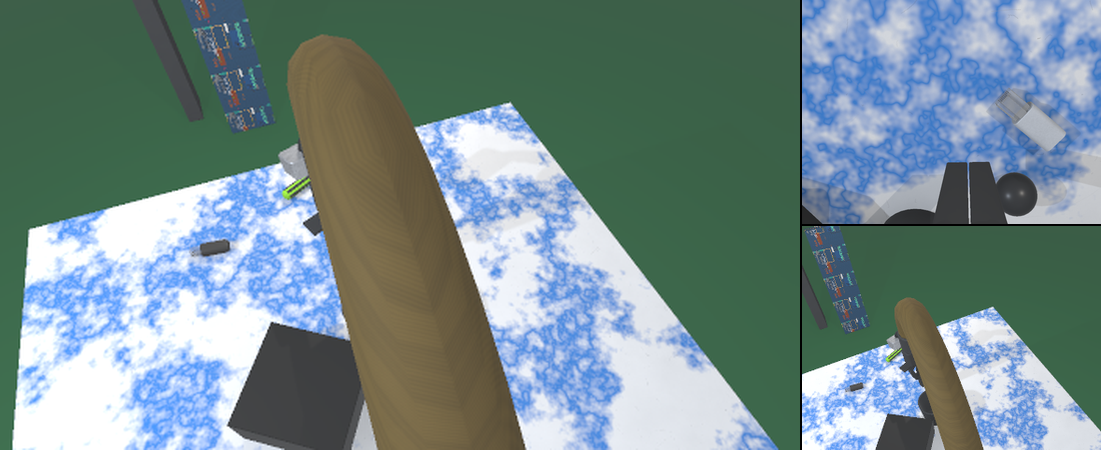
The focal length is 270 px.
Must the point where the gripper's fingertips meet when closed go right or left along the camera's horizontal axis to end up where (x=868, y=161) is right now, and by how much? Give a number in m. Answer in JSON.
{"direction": "left", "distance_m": 0.061}

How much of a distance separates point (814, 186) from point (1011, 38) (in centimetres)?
15.7

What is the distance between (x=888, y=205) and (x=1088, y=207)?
0.444 ft

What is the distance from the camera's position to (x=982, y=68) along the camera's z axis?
0.152 metres

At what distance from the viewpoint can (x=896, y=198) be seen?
18.1cm

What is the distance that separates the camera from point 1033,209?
7.17 inches

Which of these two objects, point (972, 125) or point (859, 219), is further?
point (859, 219)

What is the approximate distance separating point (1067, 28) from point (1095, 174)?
95mm

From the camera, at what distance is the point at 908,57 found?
0.151 m

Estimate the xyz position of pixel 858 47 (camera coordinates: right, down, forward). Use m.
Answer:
(-0.052, -0.036, 0.150)

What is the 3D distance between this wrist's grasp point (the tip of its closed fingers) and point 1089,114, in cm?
8.5

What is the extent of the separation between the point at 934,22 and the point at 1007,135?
7.9 centimetres

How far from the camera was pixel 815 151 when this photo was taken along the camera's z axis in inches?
6.72

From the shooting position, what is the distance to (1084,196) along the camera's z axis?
178mm

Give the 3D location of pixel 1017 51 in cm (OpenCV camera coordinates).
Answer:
(3.7, -3.3, 14.9)

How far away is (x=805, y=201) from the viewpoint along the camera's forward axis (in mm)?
183

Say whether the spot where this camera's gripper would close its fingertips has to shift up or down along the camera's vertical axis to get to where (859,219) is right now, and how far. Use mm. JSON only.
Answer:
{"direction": "down", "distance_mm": 45}

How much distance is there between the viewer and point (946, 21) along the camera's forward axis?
0.145 m

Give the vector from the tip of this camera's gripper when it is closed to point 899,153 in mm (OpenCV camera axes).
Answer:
(-41, -4, 41)

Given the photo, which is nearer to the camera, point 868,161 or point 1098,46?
point 1098,46

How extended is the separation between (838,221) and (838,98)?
9.0 centimetres

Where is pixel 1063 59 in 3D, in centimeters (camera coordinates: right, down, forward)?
(6.3, -2.9, 15.0)

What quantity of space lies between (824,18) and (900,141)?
0.265ft

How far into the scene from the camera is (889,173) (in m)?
0.175
